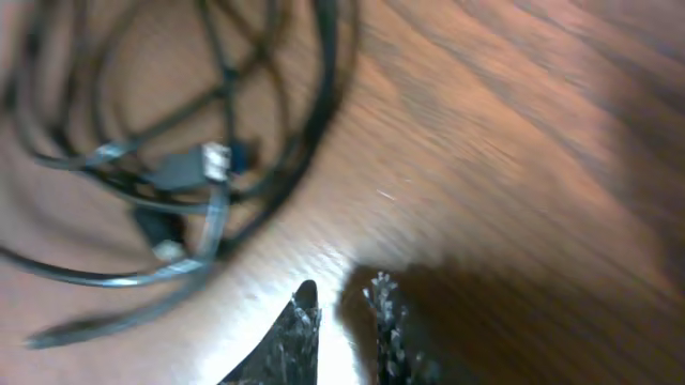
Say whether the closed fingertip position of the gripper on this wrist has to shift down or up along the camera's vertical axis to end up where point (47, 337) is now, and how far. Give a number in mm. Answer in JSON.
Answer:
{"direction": "down", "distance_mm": 25}

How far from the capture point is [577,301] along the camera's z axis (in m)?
0.088

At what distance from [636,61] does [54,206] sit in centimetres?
22.7

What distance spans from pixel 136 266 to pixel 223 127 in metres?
0.065

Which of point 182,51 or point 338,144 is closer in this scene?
point 338,144

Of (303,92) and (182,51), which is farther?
(182,51)

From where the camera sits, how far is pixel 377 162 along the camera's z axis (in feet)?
0.370

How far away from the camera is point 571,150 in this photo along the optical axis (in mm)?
95

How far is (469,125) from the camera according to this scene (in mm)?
106

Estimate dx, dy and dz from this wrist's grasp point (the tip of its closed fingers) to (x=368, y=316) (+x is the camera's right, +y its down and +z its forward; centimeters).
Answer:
(0.9, 0.3, 0.9)

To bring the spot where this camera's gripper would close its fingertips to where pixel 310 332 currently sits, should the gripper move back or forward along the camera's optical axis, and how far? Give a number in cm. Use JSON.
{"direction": "back", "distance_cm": 2.3}

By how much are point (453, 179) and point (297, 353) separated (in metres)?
0.067

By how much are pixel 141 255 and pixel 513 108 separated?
143mm

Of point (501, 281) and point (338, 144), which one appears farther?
point (338, 144)

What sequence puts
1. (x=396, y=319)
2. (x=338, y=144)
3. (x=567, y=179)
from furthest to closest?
1. (x=338, y=144)
2. (x=567, y=179)
3. (x=396, y=319)

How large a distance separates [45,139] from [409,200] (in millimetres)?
182

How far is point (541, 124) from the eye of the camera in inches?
3.90

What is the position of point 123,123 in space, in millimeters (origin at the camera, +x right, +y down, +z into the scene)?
(-97, -30, 155)

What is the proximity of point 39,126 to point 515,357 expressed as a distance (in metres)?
0.229

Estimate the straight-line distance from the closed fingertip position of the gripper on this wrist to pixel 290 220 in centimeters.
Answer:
3.8

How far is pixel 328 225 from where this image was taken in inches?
4.48

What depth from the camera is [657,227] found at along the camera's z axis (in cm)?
8.5

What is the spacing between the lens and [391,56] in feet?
0.391

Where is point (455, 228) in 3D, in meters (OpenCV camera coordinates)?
(0.034, 0.011, 0.101)

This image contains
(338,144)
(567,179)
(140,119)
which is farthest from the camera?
(140,119)

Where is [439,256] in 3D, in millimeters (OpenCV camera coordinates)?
(29, 19, 101)

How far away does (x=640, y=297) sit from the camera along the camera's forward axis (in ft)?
0.274
